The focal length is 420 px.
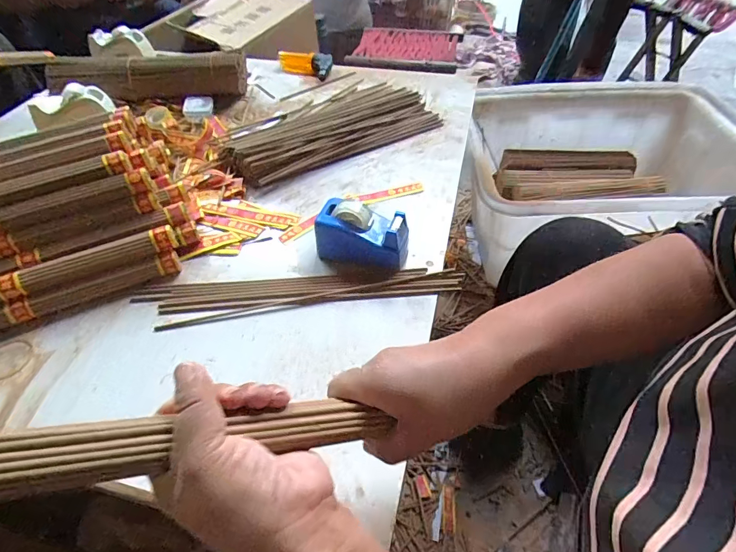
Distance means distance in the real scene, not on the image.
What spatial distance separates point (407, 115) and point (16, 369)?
0.58 meters

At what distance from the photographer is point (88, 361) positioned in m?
0.41

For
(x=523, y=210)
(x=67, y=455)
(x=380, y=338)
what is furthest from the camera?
(x=523, y=210)

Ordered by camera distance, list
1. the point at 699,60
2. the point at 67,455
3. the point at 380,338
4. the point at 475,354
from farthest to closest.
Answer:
1. the point at 699,60
2. the point at 380,338
3. the point at 475,354
4. the point at 67,455

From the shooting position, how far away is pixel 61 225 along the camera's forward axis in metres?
0.45

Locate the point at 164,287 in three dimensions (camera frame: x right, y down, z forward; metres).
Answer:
(-0.223, 0.013, 0.460)

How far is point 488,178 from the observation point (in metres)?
0.77

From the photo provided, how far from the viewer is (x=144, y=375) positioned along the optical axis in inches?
15.74

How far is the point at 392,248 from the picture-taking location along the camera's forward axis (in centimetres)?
44.4

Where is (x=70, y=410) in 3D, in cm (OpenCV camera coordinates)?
(-26.7, 12.1, 37.5)

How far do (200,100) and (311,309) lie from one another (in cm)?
45.2

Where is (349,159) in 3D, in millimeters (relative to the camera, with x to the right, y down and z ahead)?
(-27, -170, 610)

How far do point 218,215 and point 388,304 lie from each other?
25.6 cm

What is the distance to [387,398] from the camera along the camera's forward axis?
0.807 ft

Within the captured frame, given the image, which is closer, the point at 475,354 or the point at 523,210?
the point at 475,354

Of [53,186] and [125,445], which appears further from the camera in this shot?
[53,186]

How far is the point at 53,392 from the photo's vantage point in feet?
1.27

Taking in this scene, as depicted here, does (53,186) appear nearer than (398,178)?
Yes

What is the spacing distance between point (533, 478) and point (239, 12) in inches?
48.62

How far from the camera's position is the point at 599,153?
3.299ft

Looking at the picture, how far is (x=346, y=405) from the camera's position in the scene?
25.4 centimetres

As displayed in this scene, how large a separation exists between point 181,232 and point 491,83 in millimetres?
1503

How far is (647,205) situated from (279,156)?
2.000 feet
